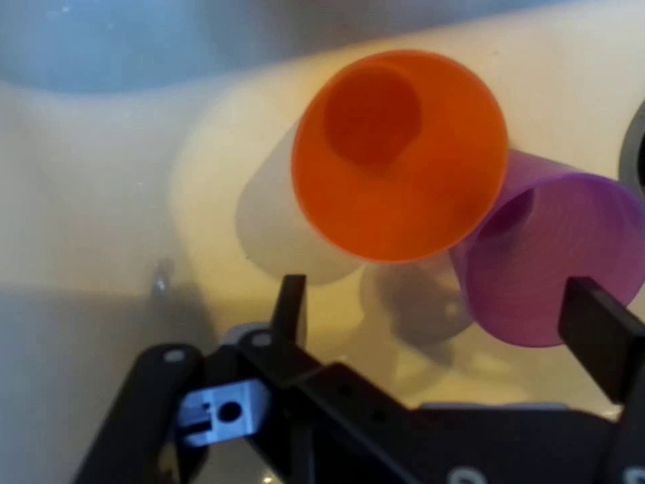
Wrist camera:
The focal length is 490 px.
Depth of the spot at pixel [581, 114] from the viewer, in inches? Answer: 9.1 in
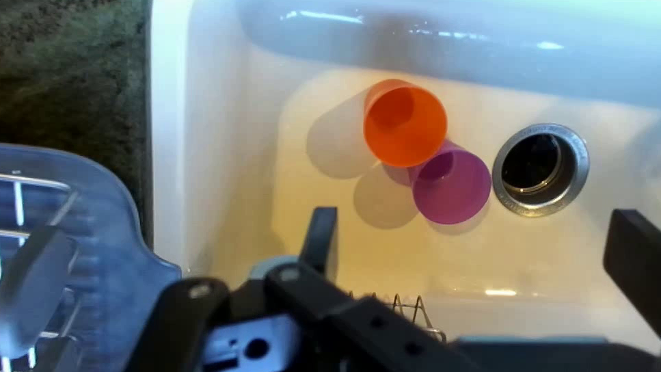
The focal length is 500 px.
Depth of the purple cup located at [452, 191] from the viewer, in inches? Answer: 18.5 in
